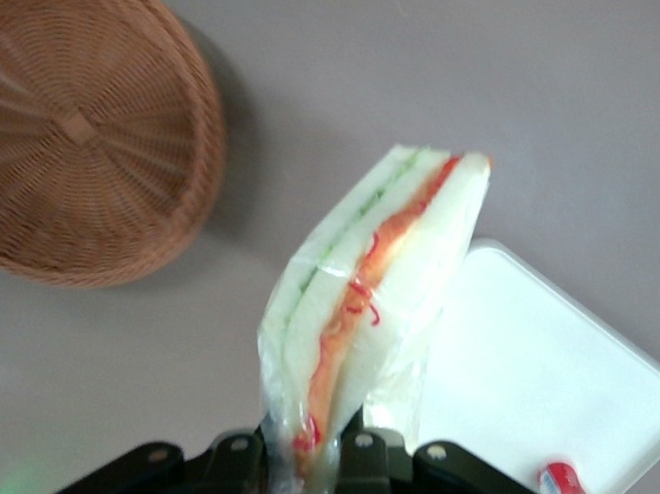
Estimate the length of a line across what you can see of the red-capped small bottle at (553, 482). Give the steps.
Physical size ≈ 5.0 cm
Edge pixels: (537, 482), (580, 482)
Size in pixels = 580 − 537 = 43 px
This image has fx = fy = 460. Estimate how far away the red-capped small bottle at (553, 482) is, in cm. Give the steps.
Depth = focal length × physical size ÷ size in pixels = 460 × 5.0 ÷ 43 = 53.5 cm
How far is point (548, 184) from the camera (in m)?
0.489
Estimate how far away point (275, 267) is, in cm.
49.6
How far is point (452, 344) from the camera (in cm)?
52.7
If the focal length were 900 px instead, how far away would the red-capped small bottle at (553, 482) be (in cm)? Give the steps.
Depth = focal length × physical size ÷ size in pixels = 900 × 5.0 ÷ 43 = 104.7 cm
